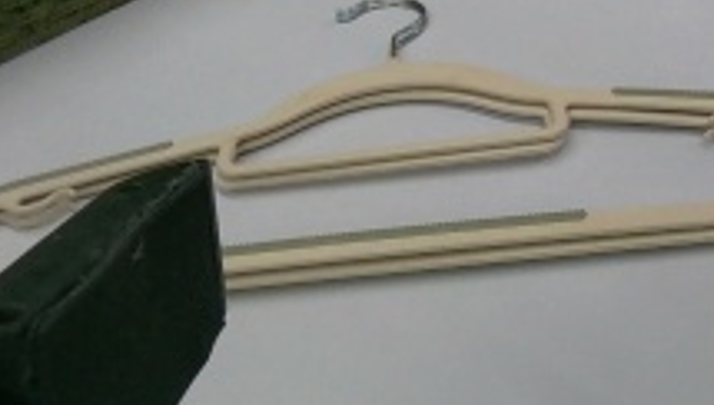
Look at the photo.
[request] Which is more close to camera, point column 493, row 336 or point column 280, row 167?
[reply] point column 493, row 336
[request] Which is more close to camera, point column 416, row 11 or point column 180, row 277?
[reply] point column 180, row 277
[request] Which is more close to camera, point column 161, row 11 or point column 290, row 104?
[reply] point column 290, row 104
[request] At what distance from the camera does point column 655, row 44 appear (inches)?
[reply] 13.6
